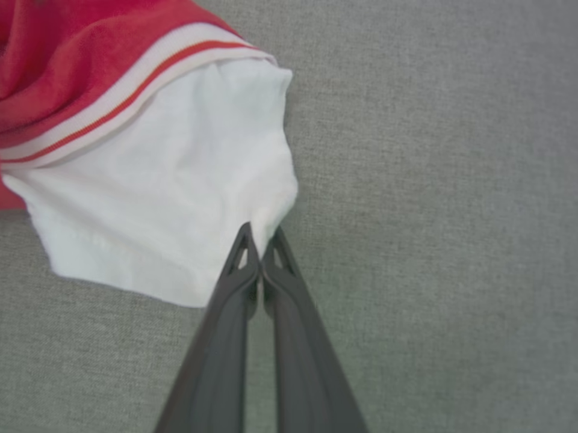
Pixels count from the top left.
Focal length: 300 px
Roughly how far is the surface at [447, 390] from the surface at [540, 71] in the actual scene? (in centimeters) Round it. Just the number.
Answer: 19
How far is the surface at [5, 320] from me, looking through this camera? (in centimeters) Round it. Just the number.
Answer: 12
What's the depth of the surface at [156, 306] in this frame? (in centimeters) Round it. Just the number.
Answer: 13
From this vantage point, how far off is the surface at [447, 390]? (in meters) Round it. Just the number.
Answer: 0.14
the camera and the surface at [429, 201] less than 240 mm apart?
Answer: Yes
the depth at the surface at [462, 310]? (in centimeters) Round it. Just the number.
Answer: 15
